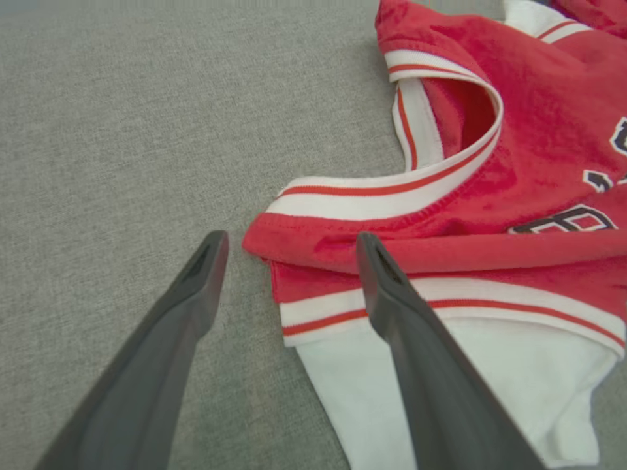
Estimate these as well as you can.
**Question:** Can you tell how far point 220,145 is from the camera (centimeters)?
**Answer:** 16.6

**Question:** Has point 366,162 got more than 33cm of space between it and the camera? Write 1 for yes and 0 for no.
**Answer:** 0

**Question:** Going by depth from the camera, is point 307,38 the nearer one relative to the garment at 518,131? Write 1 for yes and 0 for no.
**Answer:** 0

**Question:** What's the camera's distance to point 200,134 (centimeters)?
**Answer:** 16.7

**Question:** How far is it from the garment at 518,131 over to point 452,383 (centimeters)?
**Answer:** 16.4

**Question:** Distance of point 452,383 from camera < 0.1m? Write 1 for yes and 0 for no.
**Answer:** 1

